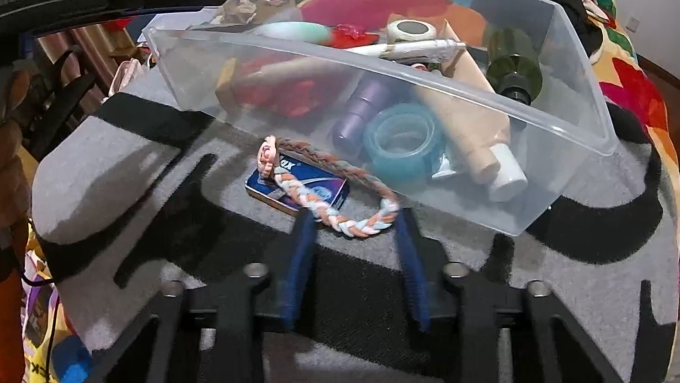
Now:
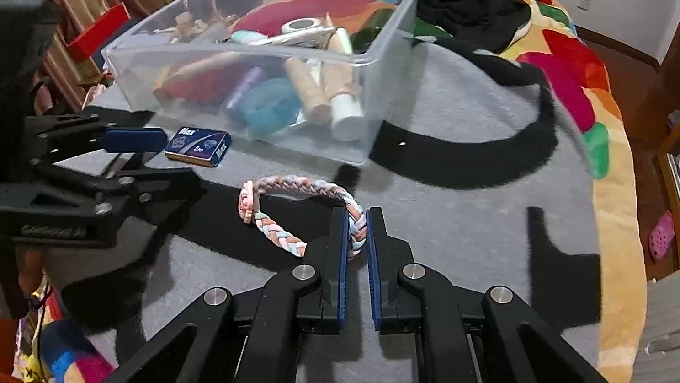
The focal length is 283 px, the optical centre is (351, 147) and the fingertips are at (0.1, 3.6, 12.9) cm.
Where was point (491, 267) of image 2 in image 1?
[615, 342]
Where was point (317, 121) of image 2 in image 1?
[479, 179]
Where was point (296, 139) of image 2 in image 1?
[435, 192]
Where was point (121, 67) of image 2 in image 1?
[164, 45]
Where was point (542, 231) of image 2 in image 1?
[649, 304]
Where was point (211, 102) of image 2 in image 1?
[303, 117]
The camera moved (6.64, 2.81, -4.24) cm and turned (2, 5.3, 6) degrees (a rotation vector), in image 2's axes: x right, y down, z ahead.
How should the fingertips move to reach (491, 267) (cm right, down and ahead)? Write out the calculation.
In image 1: (615, 342)
Lens distortion: too large to triangulate
Depth: about 11.7 cm
Right of the camera: about 6.8 cm
Down from the camera: about 5.9 cm
From the fingertips = (right, down, depth) - fingertips = (6.8, 5.9, 11.7) - (0.1, 3.6, 12.9) = (6.7, 2.3, -1.2) cm
Between the fingers? no
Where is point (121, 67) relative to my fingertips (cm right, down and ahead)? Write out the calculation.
In image 1: (164, 45)
Lens distortion: too large to triangulate
Depth: about 17.9 cm
Right of the camera: about -20.3 cm
Down from the camera: about -7.0 cm
From the fingertips = (right, down, depth) - fingertips = (-20.3, -7.0, 17.9) - (0.1, 3.6, 12.9) = (-20.4, -10.6, 5.0) cm
Between the fingers? no
